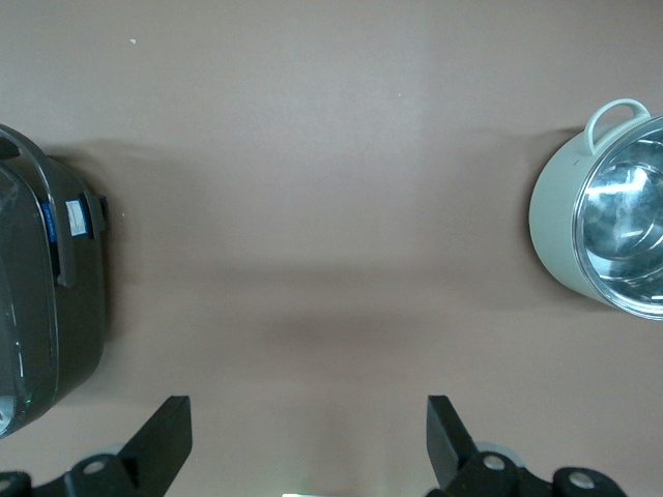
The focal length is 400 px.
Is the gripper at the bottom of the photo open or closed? Open
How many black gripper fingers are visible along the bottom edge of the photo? Two fingers
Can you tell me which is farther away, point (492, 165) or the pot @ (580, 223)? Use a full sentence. Of point (492, 165) and the pot @ (580, 223), the more remote from the camera is point (492, 165).
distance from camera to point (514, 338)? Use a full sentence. Point (514, 338) sits 62 cm from the camera.
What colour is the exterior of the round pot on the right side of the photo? The exterior of the pot is a pale mint green.
